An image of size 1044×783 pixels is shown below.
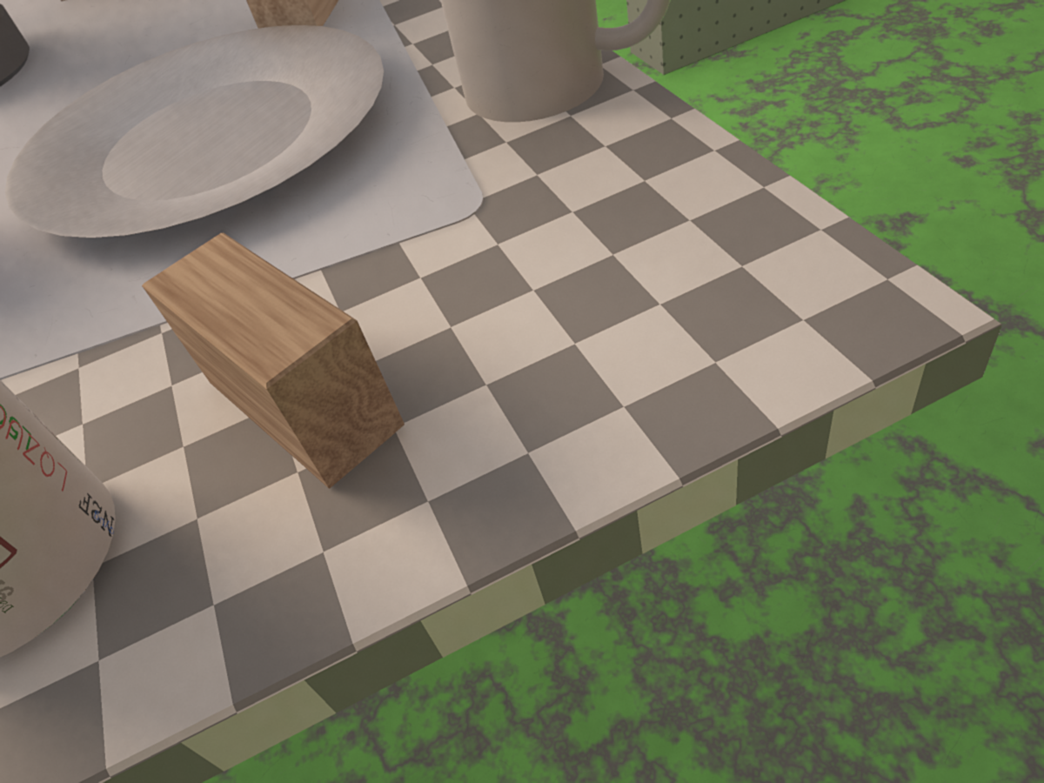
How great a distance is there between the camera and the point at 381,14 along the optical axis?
1.638ft

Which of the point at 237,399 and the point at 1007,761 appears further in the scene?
the point at 1007,761

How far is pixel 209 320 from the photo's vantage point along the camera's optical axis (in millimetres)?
240

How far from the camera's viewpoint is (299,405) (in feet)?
0.746

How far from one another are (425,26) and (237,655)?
1.285 ft

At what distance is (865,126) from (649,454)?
4.703 feet

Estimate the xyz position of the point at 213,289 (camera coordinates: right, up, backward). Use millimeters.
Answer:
(-98, 32, -250)

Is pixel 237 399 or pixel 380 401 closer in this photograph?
pixel 380 401

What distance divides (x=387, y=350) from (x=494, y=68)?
6.20 inches

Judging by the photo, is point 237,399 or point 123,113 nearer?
point 237,399

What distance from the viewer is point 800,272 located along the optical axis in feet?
0.919

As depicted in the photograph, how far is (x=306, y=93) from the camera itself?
0.434 metres

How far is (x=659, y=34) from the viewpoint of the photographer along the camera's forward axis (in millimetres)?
1636

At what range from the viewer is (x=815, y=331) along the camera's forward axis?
0.261 metres

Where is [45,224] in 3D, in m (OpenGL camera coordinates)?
(-0.221, 0.077, -0.366)

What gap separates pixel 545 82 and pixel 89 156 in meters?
0.250

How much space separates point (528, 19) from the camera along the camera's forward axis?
13.64 inches
